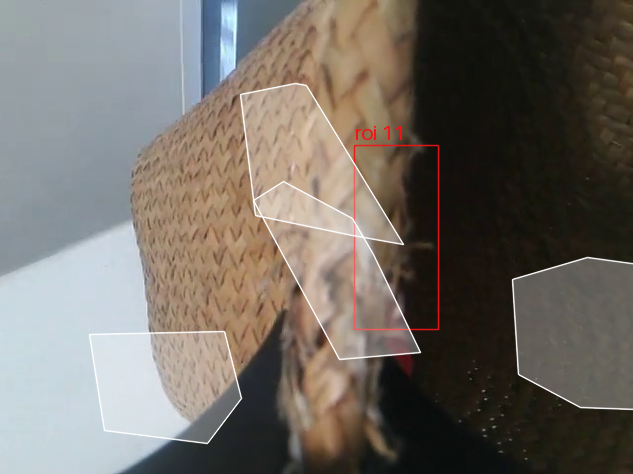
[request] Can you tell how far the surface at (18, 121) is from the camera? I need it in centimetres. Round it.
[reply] ~66 cm
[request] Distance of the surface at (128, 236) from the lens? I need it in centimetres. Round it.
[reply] ~78 cm
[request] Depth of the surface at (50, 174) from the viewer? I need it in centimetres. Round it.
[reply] ~72 cm
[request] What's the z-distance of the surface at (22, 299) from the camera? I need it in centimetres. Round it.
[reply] ~64 cm
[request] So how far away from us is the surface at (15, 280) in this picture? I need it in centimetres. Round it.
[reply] ~67 cm
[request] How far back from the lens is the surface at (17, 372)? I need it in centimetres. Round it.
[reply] ~55 cm
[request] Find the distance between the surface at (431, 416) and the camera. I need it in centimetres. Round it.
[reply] ~7 cm
